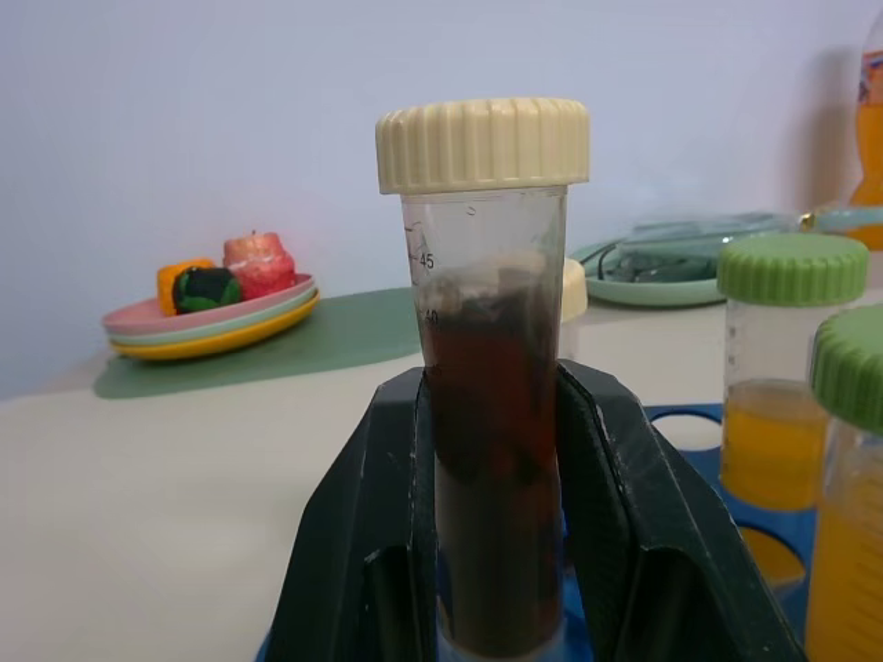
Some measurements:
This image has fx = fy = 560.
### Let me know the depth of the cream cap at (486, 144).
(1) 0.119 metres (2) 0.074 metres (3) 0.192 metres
(2)

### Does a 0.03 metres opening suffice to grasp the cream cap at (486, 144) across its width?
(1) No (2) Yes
(2)

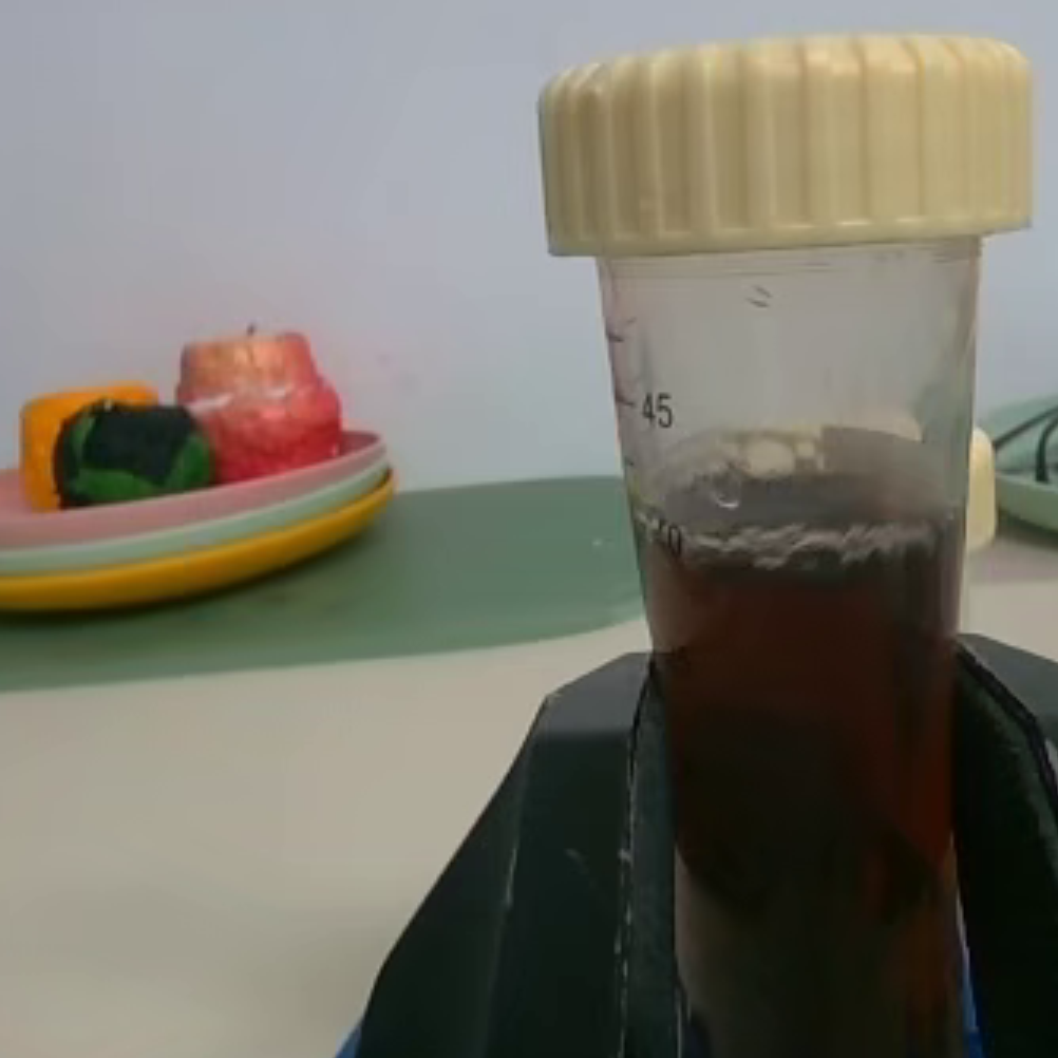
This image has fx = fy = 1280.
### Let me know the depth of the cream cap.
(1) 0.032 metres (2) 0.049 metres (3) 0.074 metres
(3)

